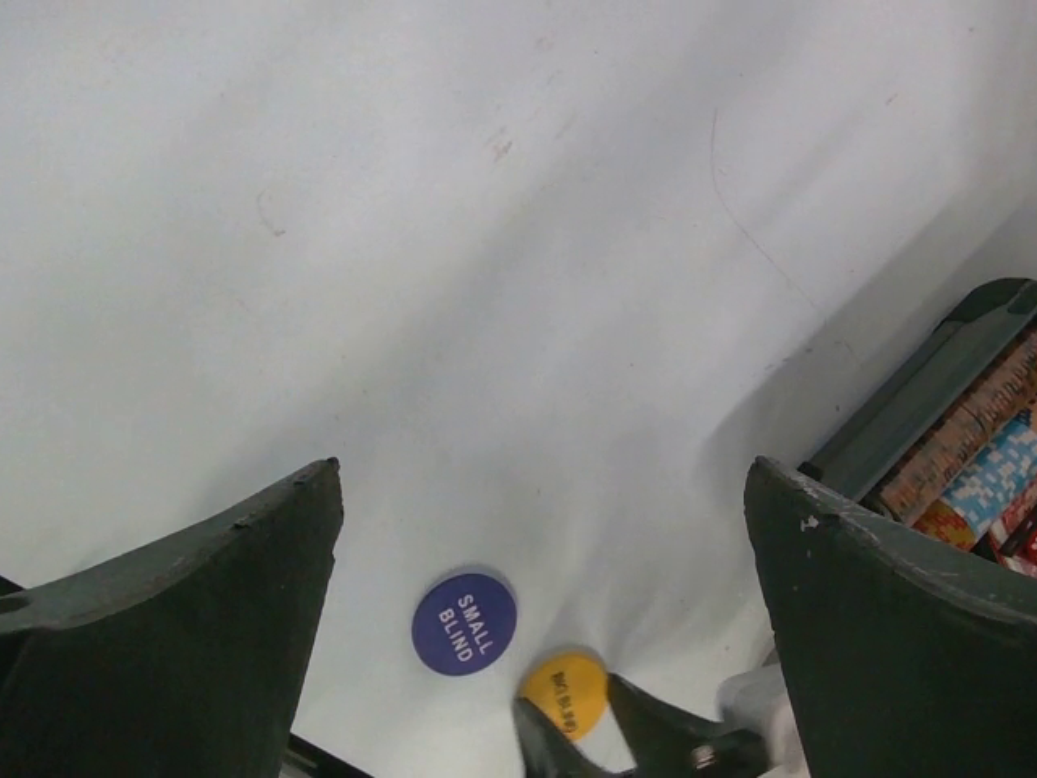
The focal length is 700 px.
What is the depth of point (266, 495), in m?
0.120
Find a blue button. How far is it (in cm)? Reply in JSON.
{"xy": [469, 611], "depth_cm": 30.9}
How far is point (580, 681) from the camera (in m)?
0.338
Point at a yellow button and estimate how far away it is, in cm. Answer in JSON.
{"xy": [564, 688], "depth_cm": 33.5}
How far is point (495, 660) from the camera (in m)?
0.319
